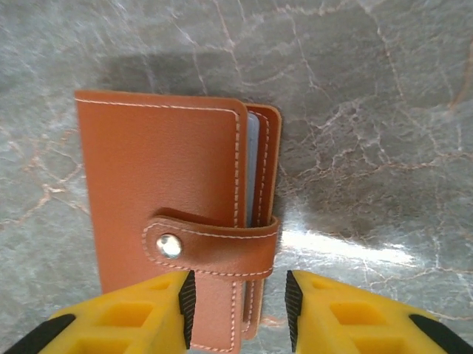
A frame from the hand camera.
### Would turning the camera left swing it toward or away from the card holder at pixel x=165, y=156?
toward

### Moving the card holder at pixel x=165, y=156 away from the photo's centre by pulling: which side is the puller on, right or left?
left

